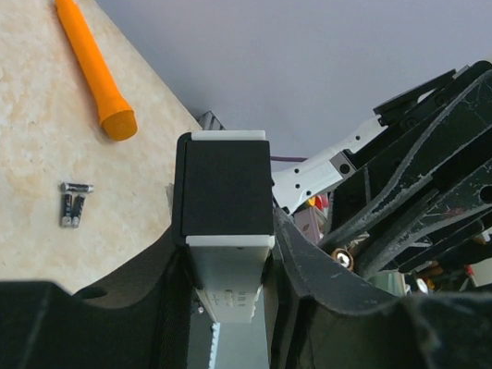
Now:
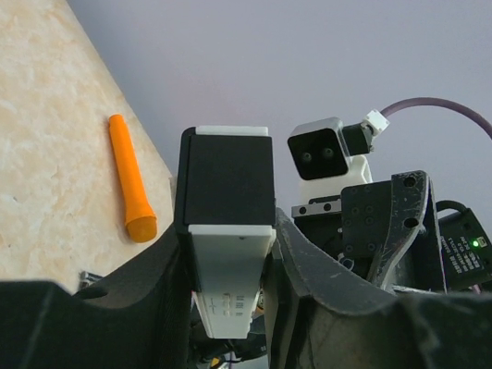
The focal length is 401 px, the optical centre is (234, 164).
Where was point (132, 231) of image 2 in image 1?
[109, 130]
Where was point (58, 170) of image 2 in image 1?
[5, 72]
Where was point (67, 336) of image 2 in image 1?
on the gripper
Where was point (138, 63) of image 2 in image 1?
out of view
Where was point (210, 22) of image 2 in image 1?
out of view
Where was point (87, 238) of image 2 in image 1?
[59, 145]
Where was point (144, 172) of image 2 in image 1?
[111, 60]
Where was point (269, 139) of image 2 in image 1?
moved
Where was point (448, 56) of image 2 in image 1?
out of view
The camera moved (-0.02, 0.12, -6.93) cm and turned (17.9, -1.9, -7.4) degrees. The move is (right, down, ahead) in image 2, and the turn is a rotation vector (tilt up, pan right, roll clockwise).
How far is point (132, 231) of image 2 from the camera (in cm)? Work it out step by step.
In image 1: (109, 130)
Lens distortion: small
Without the rotation = (109, 130) rotated by (-17.9, 1.9, 7.4) degrees = (119, 241)
Parallax in x = 119 - 132 = -13 px
Pixels from centre = 119 - 234 = -115 px
Depth = (focal length * move right - pixels from centre * move ahead) / parallax = (401 * (-0.02) - (-115) * (-6.93)) / (-13) = (-8.02 - 796.95) / (-13) = -804.97 / (-13) = 61.9 cm
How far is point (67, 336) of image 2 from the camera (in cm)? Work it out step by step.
In image 1: it moves with the camera, so can't triangulate
Estimated depth: about 3.1 cm
